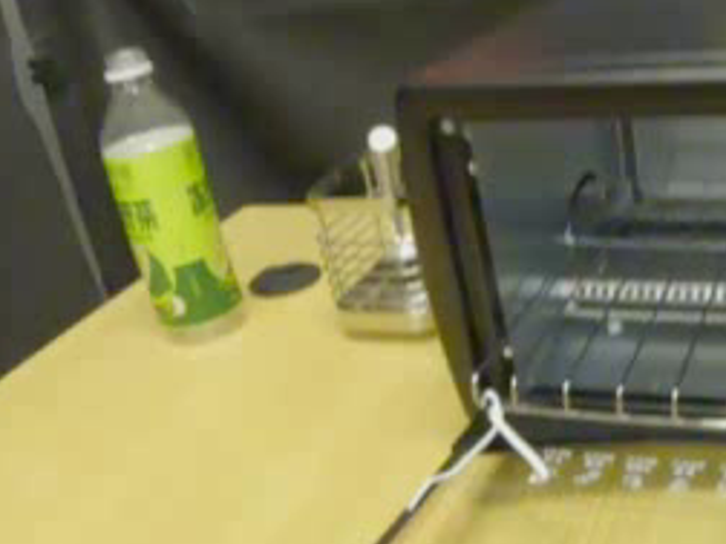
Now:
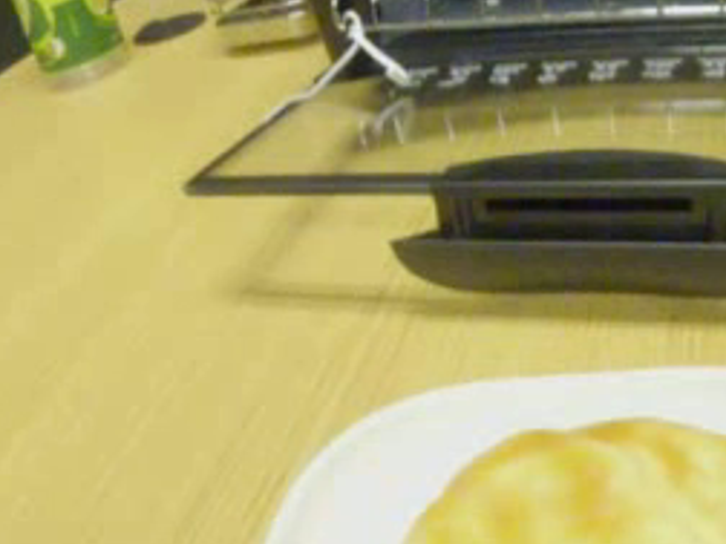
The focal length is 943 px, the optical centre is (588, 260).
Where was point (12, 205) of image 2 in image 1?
[143, 495]
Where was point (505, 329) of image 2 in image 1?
out of view
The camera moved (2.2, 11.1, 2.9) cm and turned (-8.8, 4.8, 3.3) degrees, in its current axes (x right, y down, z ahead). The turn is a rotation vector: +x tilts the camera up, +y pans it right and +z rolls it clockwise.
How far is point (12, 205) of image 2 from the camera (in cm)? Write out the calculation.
In image 1: (143, 495)
Lens distortion: too large to triangulate
Depth by eye: about 37.8 cm
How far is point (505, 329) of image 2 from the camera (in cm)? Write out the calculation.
In image 1: out of view, so can't triangulate
Depth by eye: about 26.5 cm
